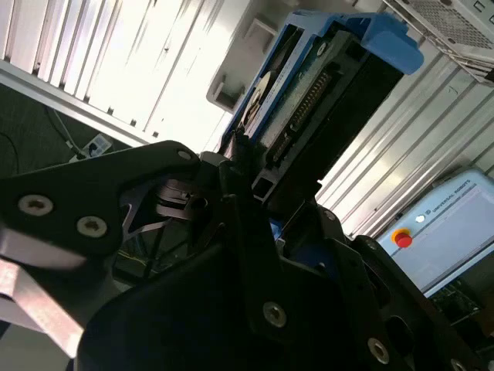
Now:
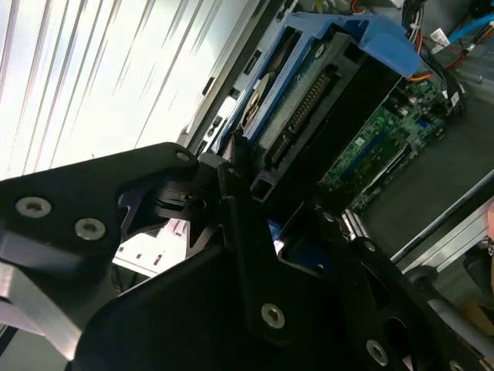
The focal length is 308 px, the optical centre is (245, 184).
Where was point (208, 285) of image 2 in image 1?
on the gripper
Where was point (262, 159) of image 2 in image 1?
moved
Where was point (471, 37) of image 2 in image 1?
out of view
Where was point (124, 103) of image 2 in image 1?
out of view
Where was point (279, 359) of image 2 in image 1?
on the gripper
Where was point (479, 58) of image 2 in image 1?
out of view
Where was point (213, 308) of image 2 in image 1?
on the gripper
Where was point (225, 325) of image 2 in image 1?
on the gripper
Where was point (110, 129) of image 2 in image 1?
out of view
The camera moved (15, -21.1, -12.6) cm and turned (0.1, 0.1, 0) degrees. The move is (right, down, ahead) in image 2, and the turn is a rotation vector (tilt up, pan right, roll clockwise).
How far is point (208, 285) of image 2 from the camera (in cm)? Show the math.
In image 1: it moves with the camera, so can't triangulate
Depth by eye ≈ 7.2 cm
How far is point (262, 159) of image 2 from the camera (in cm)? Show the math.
In image 1: it moved, so can't triangulate
Depth by eye ≈ 12.8 cm
